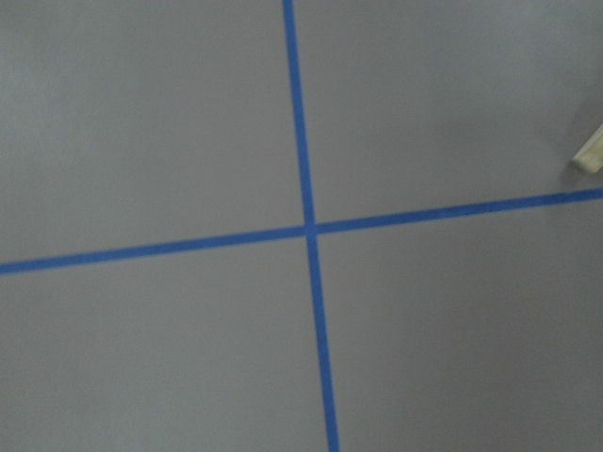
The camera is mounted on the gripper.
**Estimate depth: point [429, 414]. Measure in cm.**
38.7 centimetres.

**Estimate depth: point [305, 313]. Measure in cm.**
39.3 centimetres.

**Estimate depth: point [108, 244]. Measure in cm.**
39.8 centimetres.

